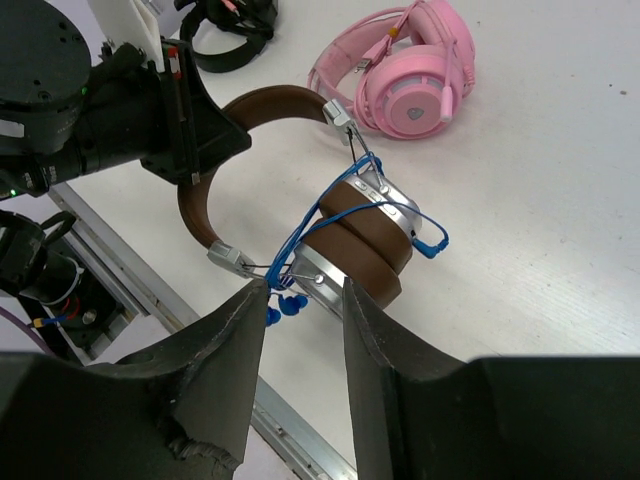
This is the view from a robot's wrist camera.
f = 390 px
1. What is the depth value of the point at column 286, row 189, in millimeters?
494
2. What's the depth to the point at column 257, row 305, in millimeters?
129
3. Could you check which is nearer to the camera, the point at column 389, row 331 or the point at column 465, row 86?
point at column 389, row 331
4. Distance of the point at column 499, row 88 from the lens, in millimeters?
472
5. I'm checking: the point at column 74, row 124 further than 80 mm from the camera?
Yes
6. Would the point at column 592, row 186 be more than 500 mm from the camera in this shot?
No
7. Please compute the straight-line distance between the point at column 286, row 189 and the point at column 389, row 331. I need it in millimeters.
413
